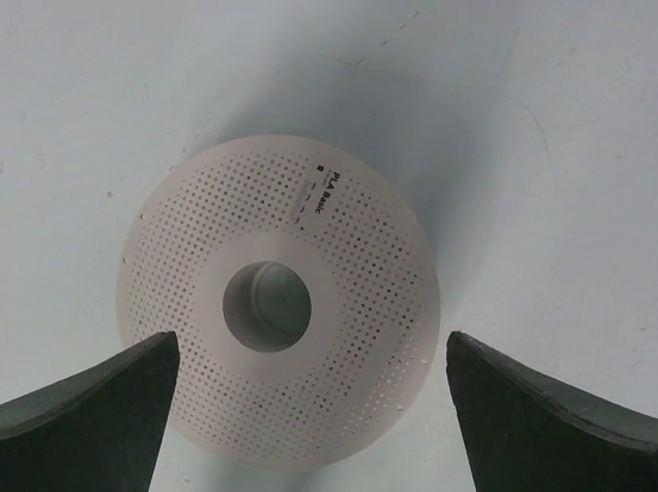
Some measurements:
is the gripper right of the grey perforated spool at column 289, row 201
Yes

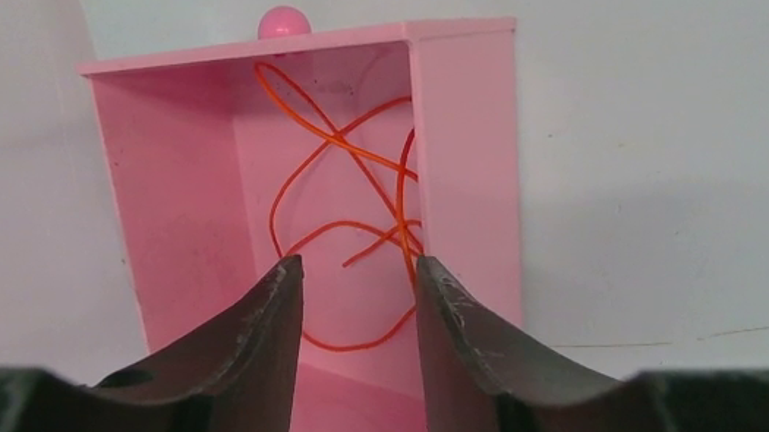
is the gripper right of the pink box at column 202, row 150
Yes

